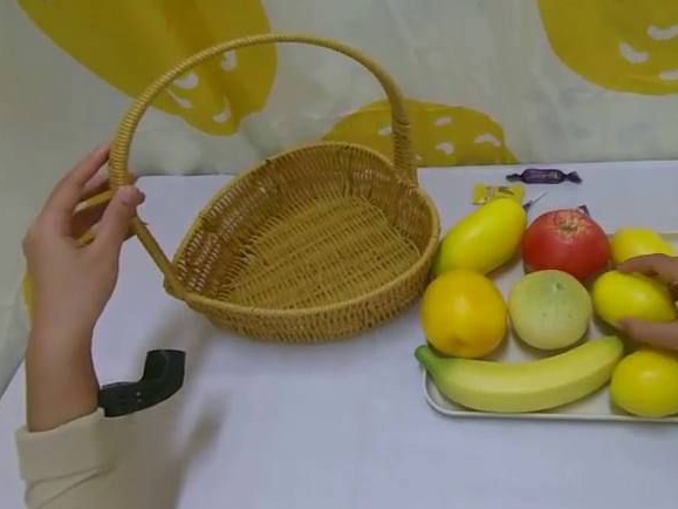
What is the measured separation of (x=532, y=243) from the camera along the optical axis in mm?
505

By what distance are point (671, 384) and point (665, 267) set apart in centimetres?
10.1

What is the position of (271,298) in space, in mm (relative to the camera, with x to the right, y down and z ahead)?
(-67, 48, 592)

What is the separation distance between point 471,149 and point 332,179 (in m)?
0.18

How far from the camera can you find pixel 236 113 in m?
0.66

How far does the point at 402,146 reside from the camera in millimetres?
528

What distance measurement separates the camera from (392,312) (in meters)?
0.54

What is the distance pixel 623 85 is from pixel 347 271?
0.38 meters

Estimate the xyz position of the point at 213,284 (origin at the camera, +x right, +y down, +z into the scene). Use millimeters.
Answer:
(-129, 33, 615)

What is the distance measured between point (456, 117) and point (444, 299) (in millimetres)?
264

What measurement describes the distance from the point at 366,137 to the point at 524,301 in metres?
0.31

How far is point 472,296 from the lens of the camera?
1.538 ft

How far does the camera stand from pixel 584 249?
47.8 cm

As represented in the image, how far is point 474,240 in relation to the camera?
51.8cm

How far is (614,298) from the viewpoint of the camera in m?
0.45

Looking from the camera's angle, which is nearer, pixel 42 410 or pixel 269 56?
pixel 42 410

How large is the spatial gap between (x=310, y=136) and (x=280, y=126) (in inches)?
1.46

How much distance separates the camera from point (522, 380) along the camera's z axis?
0.45 meters

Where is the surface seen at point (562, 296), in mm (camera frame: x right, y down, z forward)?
(184, 40, 435)
